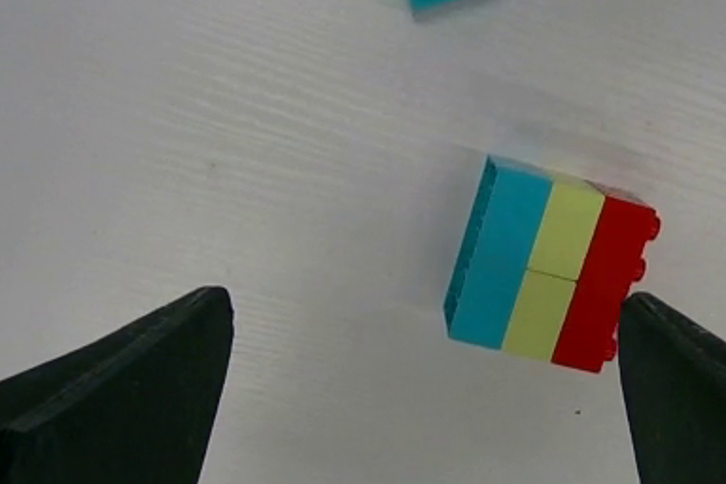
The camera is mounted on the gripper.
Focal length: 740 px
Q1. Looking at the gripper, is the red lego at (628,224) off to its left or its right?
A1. Right, judging by the image.

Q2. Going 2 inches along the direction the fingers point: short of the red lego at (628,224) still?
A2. Yes

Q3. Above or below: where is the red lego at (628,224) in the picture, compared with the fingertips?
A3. The red lego at (628,224) appears above the fingertips in the picture.

